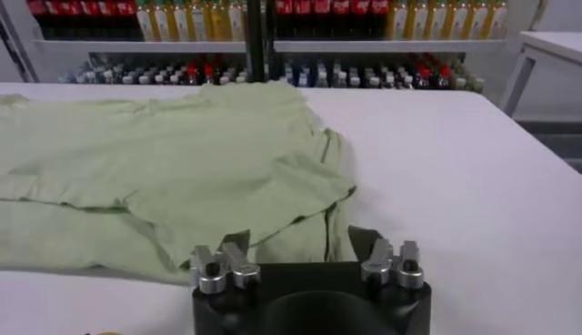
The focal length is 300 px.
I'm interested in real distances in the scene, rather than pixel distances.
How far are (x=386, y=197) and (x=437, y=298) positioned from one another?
0.369ft

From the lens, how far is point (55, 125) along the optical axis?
1.444 feet

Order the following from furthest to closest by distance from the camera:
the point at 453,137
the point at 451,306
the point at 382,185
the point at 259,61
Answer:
the point at 259,61 → the point at 453,137 → the point at 382,185 → the point at 451,306

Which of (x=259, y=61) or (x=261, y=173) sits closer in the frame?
(x=261, y=173)

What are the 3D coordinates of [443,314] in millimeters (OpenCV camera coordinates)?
(103, 99, 208)

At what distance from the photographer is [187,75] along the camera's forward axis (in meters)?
1.334

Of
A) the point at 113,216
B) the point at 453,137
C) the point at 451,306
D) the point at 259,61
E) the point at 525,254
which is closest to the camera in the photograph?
the point at 451,306

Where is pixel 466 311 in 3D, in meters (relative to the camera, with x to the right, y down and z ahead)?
(0.121, 0.098, 0.209)

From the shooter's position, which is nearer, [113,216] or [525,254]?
[525,254]

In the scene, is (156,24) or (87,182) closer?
(87,182)

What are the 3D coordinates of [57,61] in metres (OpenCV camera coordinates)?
(-1.051, -0.486, 1.328)

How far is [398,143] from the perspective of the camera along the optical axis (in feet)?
1.296

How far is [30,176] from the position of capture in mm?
336

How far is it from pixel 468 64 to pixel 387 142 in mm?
1337

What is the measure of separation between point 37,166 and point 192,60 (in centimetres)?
116.4

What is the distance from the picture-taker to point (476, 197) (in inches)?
12.12

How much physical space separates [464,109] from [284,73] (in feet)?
3.253

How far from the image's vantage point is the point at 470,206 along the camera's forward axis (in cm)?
29.6

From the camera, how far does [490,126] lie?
1.417ft

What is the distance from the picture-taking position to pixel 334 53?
1390 millimetres

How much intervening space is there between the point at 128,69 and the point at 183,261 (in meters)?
1.485

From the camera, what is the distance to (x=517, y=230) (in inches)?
10.64

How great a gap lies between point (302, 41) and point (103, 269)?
43.12 inches
